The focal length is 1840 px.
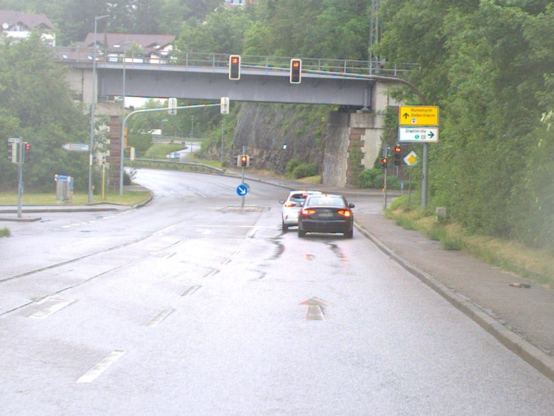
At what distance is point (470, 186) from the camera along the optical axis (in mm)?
64878

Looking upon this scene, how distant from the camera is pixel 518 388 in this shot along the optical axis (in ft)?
47.0

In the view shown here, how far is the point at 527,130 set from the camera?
47.0 metres

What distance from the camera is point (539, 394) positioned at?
13794mm

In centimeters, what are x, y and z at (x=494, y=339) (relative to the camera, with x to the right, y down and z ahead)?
(223, 133, 1886)

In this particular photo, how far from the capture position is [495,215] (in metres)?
53.5

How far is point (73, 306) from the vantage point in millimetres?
23328

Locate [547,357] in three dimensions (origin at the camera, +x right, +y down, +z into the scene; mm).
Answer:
(2374, 1302, 16114)

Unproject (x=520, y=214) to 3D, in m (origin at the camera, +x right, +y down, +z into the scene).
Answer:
(6.40, 0.17, 48.37)

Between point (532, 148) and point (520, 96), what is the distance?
8.34 feet

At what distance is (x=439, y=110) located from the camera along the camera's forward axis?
74.4 m

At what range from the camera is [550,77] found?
150 feet

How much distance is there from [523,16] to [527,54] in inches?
330

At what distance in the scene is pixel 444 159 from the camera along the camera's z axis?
3142 inches
